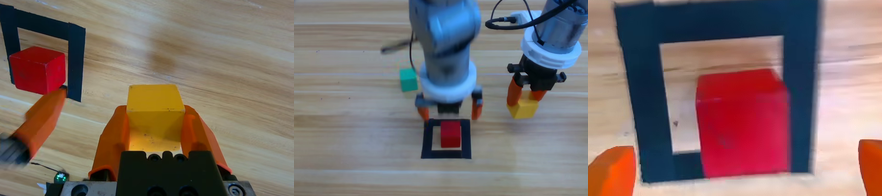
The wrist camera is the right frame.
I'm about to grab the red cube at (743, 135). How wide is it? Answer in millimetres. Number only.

39

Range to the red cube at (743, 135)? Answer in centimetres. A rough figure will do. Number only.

17

